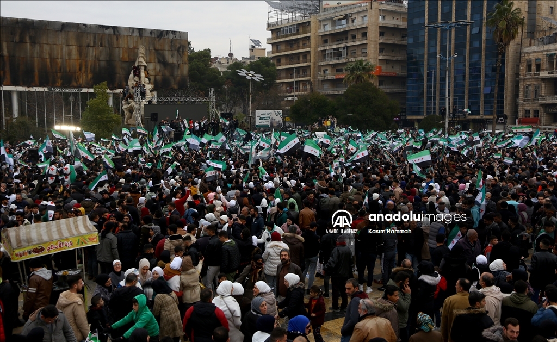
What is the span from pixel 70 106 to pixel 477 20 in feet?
172

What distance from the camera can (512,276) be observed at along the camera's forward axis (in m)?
7.12

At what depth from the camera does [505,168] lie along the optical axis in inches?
745

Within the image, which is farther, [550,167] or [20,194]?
[550,167]

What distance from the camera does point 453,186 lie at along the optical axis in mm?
13688

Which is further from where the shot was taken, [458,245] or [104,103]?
[104,103]

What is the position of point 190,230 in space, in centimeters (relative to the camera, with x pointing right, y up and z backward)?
(-147, -100, -917)

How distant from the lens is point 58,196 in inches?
536

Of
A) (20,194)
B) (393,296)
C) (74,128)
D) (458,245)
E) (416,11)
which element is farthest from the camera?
(416,11)

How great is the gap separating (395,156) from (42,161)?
50.6ft

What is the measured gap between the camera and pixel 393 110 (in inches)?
2331

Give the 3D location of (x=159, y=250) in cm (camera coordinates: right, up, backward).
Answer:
(-192, -128, -886)

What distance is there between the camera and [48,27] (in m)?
65.9

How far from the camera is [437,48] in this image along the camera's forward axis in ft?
251

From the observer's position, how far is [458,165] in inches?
765

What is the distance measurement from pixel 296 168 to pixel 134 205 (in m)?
7.50

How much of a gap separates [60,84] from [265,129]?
27.8 m

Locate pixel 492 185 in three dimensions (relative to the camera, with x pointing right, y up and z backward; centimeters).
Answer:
(525, -36, -1349)

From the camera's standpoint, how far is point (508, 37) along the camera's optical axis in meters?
47.7

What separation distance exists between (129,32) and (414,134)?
45171mm

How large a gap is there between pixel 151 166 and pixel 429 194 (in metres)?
11.0

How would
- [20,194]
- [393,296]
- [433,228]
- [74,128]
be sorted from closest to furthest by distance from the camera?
[393,296]
[433,228]
[20,194]
[74,128]

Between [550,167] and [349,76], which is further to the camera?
[349,76]
